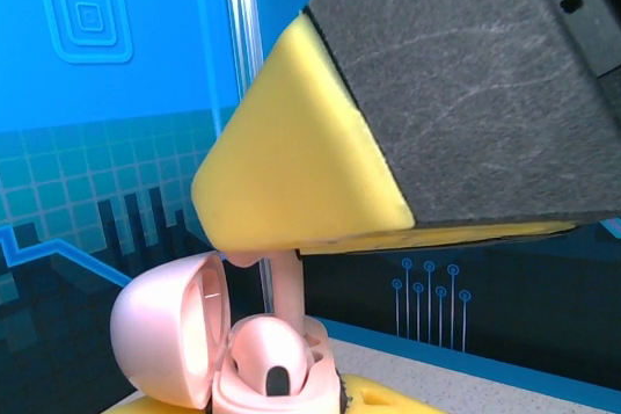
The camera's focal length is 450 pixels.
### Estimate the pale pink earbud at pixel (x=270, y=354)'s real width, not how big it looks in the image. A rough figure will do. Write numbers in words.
Thirteen millimetres.

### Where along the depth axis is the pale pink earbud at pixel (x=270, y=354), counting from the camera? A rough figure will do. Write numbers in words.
Sixty-eight millimetres.

